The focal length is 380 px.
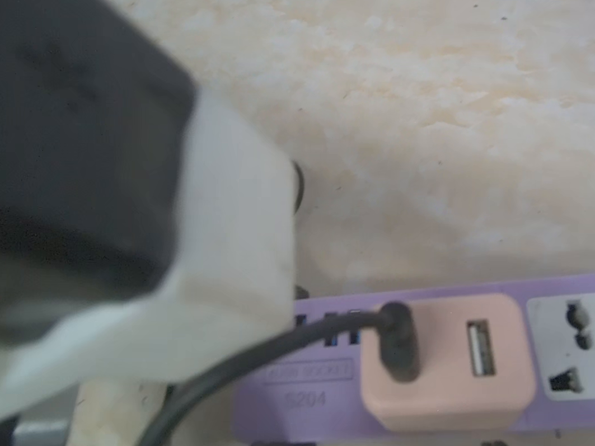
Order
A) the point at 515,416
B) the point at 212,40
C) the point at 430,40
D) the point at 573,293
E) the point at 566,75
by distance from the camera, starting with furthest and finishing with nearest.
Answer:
the point at 212,40
the point at 430,40
the point at 566,75
the point at 573,293
the point at 515,416

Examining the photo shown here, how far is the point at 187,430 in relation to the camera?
0.542ft

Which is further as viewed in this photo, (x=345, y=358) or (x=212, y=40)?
(x=212, y=40)

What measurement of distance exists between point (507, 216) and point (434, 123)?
6.5 centimetres

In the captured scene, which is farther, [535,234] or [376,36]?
[376,36]

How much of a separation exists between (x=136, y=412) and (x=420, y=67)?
0.720 ft

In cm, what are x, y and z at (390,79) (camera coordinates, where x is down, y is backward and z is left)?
(-8.1, -22.2, -5.8)

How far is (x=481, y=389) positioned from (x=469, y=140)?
0.142 meters

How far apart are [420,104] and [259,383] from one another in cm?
15.9

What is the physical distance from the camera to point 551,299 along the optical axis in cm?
10.7

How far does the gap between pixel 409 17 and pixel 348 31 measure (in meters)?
0.042

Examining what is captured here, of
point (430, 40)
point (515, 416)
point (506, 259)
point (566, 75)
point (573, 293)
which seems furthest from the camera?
point (430, 40)

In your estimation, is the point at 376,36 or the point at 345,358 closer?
the point at 345,358

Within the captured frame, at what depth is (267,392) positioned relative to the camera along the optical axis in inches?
5.05

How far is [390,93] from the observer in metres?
0.217

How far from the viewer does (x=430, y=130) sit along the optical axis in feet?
0.647

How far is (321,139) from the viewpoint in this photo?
8.52 inches

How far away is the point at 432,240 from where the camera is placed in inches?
6.65

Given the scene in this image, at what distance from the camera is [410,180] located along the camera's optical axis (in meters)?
0.187

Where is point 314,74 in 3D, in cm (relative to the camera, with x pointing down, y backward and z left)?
(-8.7, -24.2, -1.3)

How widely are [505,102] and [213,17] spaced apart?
0.217 m

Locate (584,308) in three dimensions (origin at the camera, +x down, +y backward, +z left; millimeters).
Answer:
(25, -103, -90)

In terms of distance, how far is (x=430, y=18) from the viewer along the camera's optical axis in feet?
0.775
